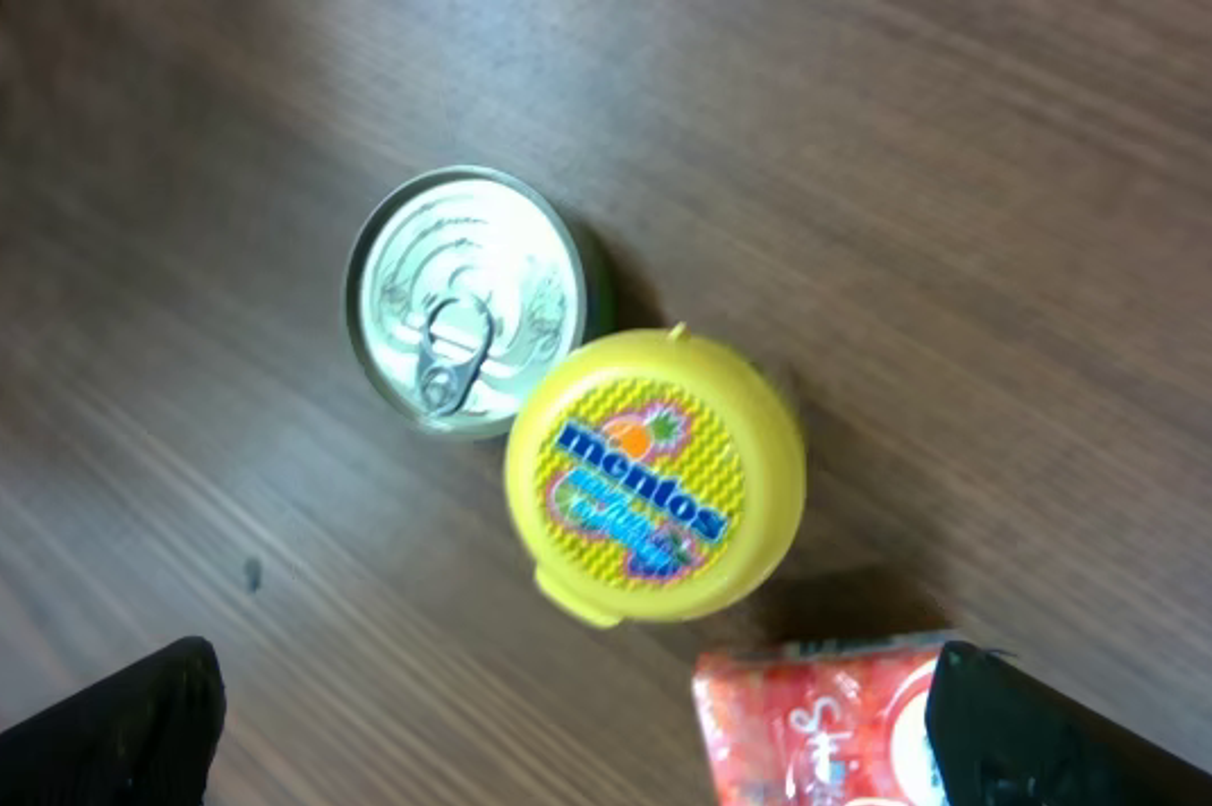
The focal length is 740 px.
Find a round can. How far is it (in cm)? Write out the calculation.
Location: (474, 297)
Edge pixels: (373, 387), (551, 209)
Size in pixels = √((551 − 373)² + (387 − 209)²) = 252 px
Real size ≈ 7.4 cm
Distance = focal length × real size / size in pixels = 740 × 7.4 / 252 = 21.7 cm
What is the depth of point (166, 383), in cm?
28.5
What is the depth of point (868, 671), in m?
0.187
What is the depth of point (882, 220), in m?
0.199
